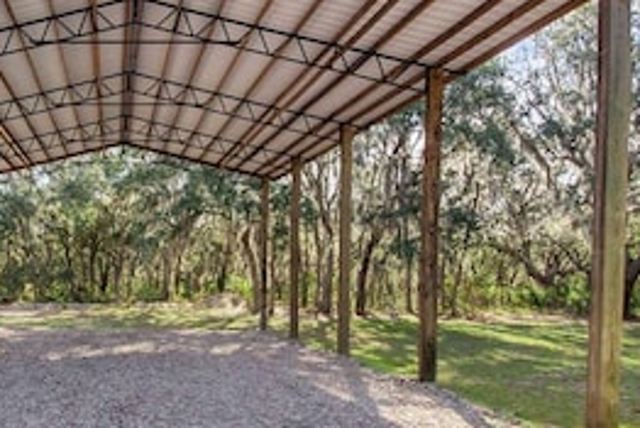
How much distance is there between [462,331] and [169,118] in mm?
10053

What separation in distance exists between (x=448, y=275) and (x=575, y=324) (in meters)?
6.83

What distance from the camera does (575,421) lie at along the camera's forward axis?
8.40 m

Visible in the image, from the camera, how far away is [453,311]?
87.3ft

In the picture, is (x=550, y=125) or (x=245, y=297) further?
(x=245, y=297)

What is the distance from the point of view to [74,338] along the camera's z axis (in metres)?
15.1

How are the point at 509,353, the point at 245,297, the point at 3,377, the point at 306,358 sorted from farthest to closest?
the point at 245,297 > the point at 509,353 > the point at 306,358 > the point at 3,377

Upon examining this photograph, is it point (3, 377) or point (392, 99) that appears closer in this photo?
point (3, 377)

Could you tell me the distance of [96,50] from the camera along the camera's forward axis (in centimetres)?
1233

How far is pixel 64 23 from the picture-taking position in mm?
10909

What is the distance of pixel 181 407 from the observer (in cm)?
793

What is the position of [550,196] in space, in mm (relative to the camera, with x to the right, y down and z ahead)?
(6754, -473, 23627)

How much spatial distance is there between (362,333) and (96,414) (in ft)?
39.9

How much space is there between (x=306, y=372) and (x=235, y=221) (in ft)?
59.9

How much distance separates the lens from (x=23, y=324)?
747 inches

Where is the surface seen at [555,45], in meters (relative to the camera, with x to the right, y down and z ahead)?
(6.99, -5.21, 24.25)

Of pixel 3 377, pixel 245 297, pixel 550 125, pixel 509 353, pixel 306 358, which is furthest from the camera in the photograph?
pixel 245 297

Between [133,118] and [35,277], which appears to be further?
[35,277]

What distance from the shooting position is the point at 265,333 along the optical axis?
17784 mm

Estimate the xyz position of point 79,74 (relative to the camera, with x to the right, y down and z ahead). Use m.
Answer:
(-4.89, -2.85, 13.56)

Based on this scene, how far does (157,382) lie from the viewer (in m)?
9.52

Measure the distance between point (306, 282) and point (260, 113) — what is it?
15.2 m

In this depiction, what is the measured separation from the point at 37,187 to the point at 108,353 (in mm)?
19583
